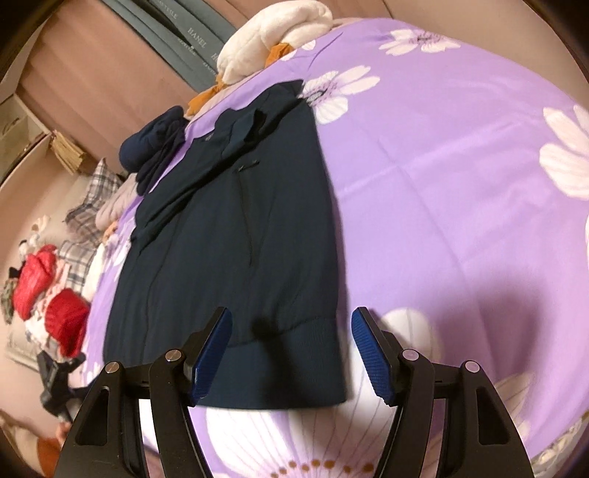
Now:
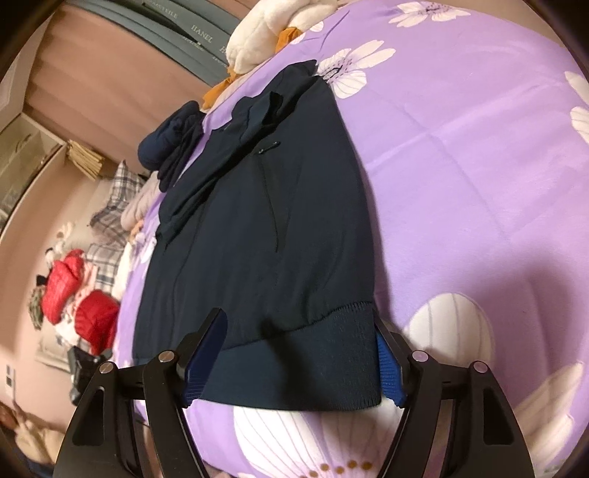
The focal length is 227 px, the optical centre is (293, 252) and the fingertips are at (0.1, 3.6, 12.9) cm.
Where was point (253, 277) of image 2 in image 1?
[227, 289]
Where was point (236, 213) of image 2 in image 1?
[213, 227]
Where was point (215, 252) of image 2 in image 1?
[190, 263]
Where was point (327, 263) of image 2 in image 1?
[295, 281]
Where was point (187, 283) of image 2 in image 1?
[161, 291]
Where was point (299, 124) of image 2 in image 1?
[279, 145]
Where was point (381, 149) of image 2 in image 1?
[353, 179]
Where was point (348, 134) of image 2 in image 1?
[324, 160]
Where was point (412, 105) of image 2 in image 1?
[388, 137]
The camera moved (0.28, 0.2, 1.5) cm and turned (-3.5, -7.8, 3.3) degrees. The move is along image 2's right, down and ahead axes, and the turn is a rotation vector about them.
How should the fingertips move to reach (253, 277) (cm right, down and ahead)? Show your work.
Match in image 1: (227, 289)
Lens distortion: small
Corrected for the turn = (227, 289) rotated by (3.5, 7.8, -3.3) degrees = (262, 277)
Disparity in x = 262 − 253 = 9 px, too small to triangulate
Depth ≈ 16.5 cm
Right of the camera = (x − centre x) × depth / focal length = (253 − 293) × 16.5 / 227 = -2.9 cm
Down from the camera = (y − centre y) × depth / focal length = (277 − 252) × 16.5 / 227 = 1.8 cm
Offset = (right, down, depth) − fingertips = (-2.9, 1.8, 16.5) − (0.1, 3.6, 12.9) = (-3.0, -1.8, 3.6) cm
Would the fingertips close on that exact spot? no
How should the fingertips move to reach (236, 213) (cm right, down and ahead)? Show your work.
Match in image 1: (213, 227)
Lens distortion: small
Corrected for the turn = (213, 227) rotated by (3.5, 7.8, -3.3) degrees = (244, 218)
Disparity in x = 244 − 236 = 8 px, too small to triangulate
Depth ≈ 23.0 cm
Right of the camera ≈ -6.0 cm
Down from the camera ≈ -4.1 cm
Offset = (right, down, depth) − fingertips = (-6.0, -4.1, 23.0) − (0.1, 3.6, 12.9) = (-6.1, -7.7, 10.1) cm
Would the fingertips close on that exact spot? no
